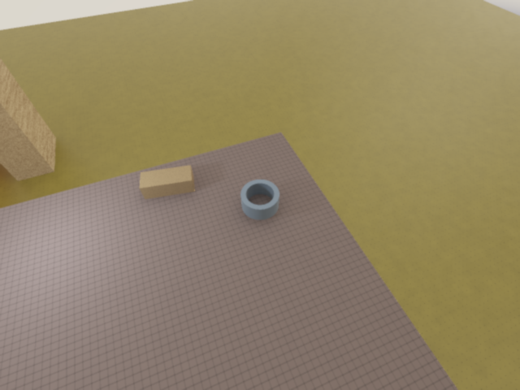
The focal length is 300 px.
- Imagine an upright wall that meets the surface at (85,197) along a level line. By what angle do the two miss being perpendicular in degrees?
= 0
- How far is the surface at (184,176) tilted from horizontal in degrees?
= 1
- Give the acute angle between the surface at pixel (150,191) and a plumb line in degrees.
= 1
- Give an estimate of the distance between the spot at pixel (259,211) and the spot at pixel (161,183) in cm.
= 28.7
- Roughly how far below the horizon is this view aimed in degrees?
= 51
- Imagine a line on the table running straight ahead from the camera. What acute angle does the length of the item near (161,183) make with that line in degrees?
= 80
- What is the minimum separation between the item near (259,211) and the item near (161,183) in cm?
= 14.4
